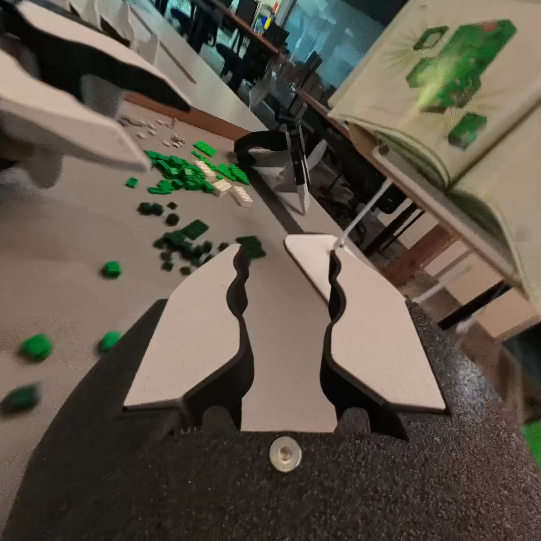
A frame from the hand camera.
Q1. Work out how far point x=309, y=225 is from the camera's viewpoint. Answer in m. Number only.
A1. 0.472

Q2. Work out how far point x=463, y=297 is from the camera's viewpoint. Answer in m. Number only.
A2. 3.124

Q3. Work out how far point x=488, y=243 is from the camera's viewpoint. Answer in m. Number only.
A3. 0.263

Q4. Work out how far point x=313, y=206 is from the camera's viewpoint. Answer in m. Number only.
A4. 0.551

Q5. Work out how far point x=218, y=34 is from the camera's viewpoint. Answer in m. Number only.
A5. 3.892

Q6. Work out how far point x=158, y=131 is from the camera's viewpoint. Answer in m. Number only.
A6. 0.403

